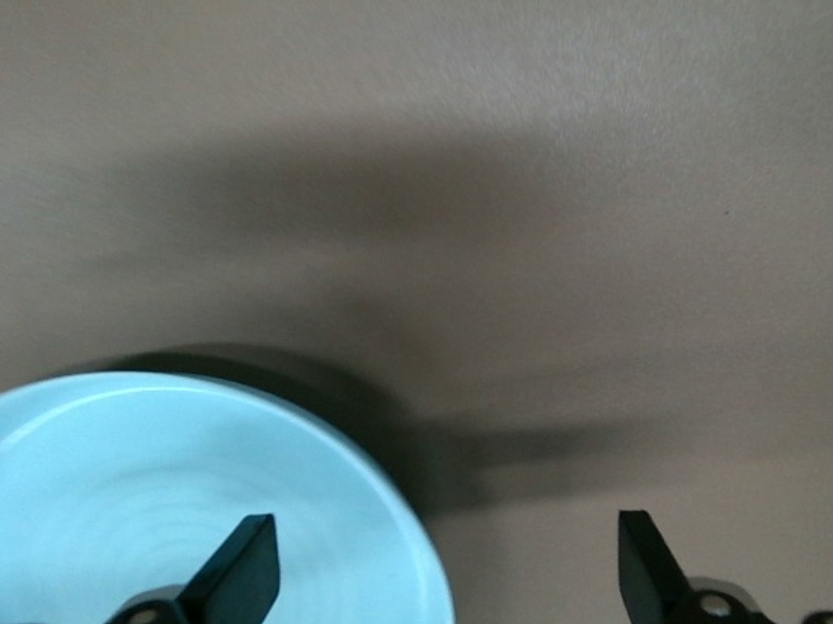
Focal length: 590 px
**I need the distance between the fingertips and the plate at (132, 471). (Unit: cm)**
11.2

